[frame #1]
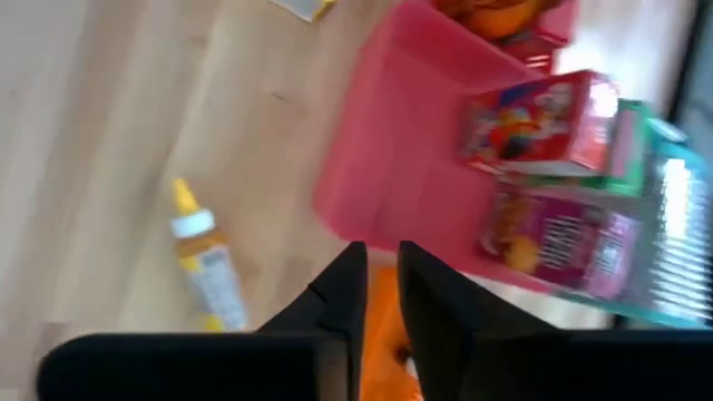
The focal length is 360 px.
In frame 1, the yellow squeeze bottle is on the left.
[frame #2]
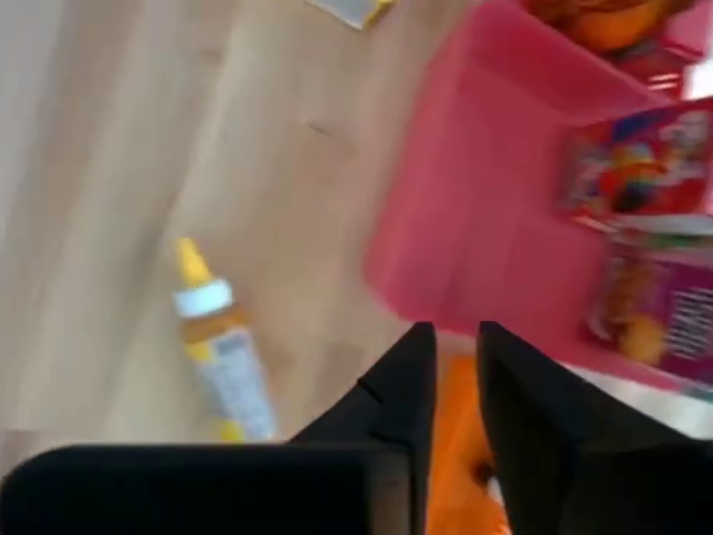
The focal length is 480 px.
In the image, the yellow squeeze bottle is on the left.
